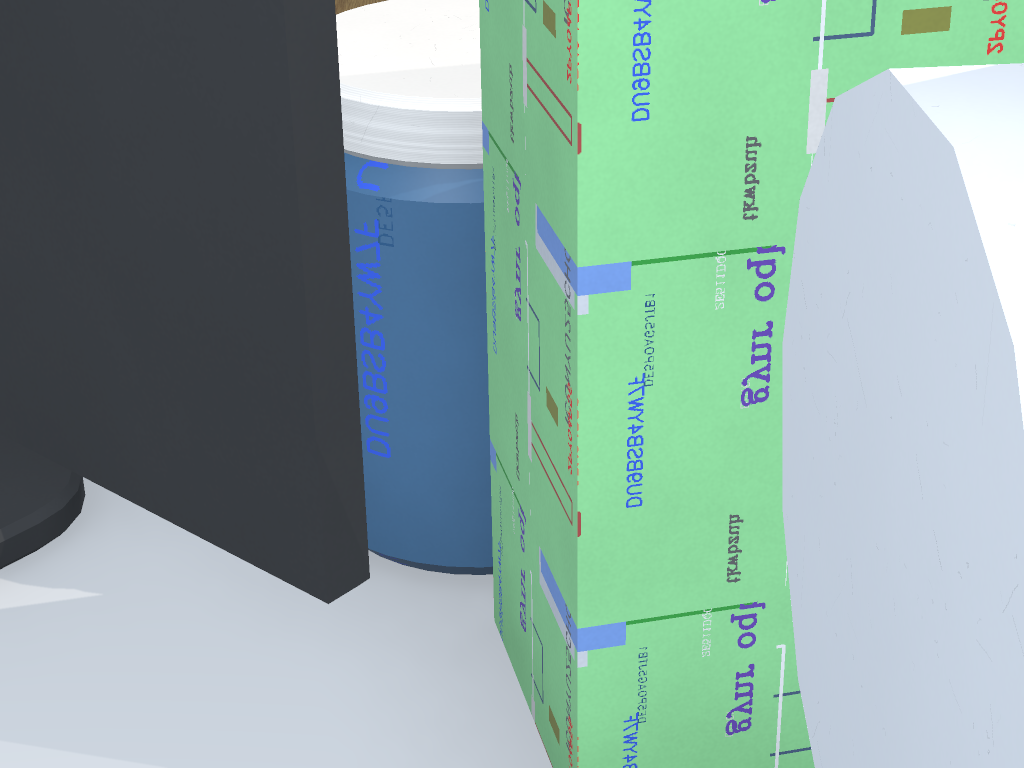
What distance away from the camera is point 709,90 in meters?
0.287

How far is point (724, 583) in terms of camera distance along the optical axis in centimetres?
33.0

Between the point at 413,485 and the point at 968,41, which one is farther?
the point at 413,485

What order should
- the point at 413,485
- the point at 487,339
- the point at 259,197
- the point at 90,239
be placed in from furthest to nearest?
1. the point at 413,485
2. the point at 487,339
3. the point at 90,239
4. the point at 259,197

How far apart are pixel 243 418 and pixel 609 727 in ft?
0.387

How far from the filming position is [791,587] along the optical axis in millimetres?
256

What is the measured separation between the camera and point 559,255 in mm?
307

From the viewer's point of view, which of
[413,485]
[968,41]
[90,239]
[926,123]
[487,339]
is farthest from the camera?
[413,485]

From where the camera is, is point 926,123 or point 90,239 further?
point 90,239

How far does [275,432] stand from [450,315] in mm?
145

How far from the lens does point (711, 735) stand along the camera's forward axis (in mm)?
345

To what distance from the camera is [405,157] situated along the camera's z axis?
37.8 centimetres

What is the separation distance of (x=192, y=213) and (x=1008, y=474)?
0.118 m

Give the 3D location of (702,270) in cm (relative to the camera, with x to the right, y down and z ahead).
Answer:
(3.0, -1.8, 30.1)

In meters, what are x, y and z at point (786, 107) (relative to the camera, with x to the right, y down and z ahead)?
(0.042, -0.043, 0.291)

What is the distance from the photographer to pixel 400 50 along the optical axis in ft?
1.311

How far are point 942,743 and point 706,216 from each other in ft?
0.414

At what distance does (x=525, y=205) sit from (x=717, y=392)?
4.8cm

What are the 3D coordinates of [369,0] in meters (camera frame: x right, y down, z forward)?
(-0.270, -0.727, 3.590)

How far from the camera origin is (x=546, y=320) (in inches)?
12.67

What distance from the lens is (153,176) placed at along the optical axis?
244 millimetres

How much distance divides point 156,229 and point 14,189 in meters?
0.031
